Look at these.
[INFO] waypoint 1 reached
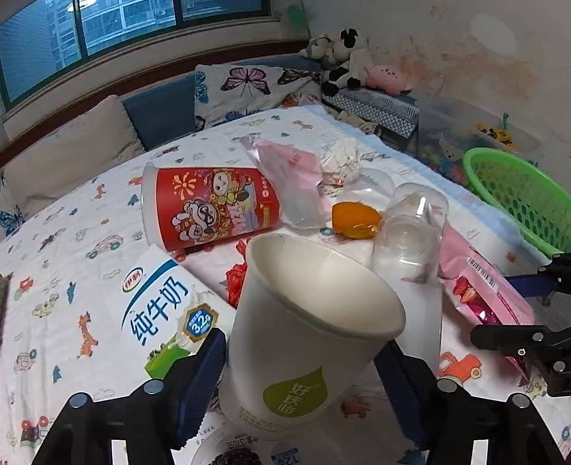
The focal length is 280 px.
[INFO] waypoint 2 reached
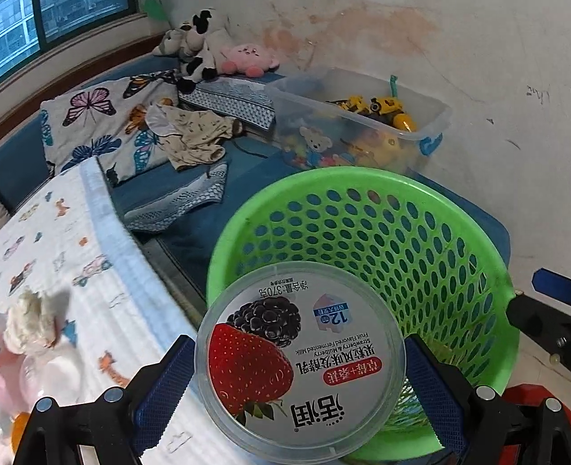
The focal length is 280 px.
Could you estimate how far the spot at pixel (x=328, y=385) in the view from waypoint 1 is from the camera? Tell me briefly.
9 centimeters, roughly.
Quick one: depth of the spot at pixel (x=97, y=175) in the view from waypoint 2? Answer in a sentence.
It's roughly 34 centimeters from the lens.
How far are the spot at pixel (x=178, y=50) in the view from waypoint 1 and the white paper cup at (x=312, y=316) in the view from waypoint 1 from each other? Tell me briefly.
About 196 centimeters, straight-line.
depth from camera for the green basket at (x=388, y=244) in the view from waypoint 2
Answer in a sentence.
It's 33 centimeters away.
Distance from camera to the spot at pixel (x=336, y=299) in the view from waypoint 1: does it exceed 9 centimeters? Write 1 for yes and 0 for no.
1
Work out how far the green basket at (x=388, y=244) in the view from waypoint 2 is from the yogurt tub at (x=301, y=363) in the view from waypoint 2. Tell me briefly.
About 26 centimeters apart.
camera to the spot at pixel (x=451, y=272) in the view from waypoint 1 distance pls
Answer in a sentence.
I'd estimate 14 centimeters.
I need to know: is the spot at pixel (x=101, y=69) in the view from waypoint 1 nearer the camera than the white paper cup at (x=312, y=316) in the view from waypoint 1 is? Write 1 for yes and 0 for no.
0
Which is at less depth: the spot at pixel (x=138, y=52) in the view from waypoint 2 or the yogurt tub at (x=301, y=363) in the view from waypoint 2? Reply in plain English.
The yogurt tub at (x=301, y=363) in the view from waypoint 2, I think.
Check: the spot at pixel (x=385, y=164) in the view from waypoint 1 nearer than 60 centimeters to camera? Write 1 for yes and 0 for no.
1
